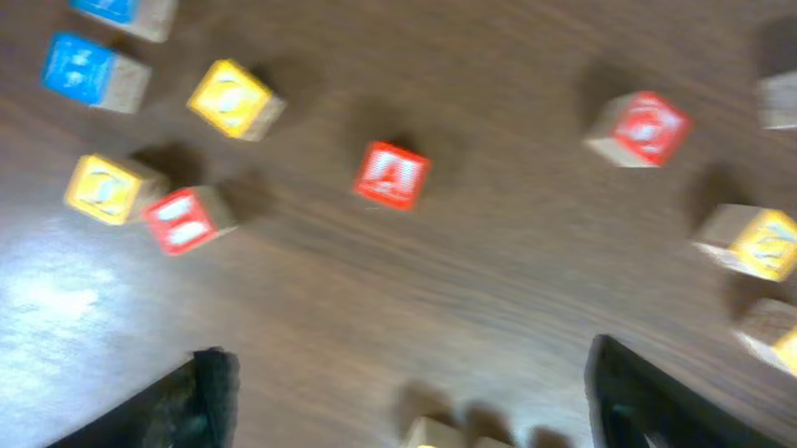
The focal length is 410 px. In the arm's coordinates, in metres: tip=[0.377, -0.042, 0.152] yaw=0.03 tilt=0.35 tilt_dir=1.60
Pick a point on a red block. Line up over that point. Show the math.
Red block: at (394, 169)
Where the gripper would land: (397, 251)
Offset right in the picture ≈ -0.002 m
Offset up in the picture ≈ 0.050 m
Picture right, in the arm's axes = (cos(yaw), sin(yaw)) = (cos(0.03), sin(0.03)) = (1.000, 0.030)
Picture up, in the arm's axes = (-sin(yaw), cos(yaw)) = (-0.030, 1.000)
Move = offset right × picture right + offset up × picture up = -0.002 × (1.000, 0.030) + 0.050 × (-0.030, 1.000) = (-0.004, 0.050) m
Goal = tip + move = (0.377, -0.042) + (-0.004, 0.050) = (0.373, 0.008) m
Distance to move = √((-0.004)² + 0.050²) = 0.050 m
Already lined up (within 0.02 m)? 0.050 ≥ 0.02, so no
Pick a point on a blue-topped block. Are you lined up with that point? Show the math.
Blue-topped block: at (79, 66)
Where the gripper would land: (397, 251)
Offset right in the picture ≈ -0.171 m
Offset up in the picture ≈ 0.103 m
Picture right, in the arm's axes = (cos(yaw), sin(yaw)) = (cos(0.03), sin(0.03)) = (1.000, 0.030)
Picture up, in the arm's axes = (-sin(yaw), cos(yaw)) = (-0.030, 1.000)
Move = offset right × picture right + offset up × picture up = -0.171 × (1.000, 0.030) + 0.103 × (-0.030, 1.000) = (-0.174, 0.098) m
Goal = tip + move = (0.377, -0.042) + (-0.174, 0.098) = (0.203, 0.056) m
Distance to move = √((-0.174)² + 0.098²) = 0.200 m
Lined up (within 0.02 m)? 0.200 ≥ 0.02, so no
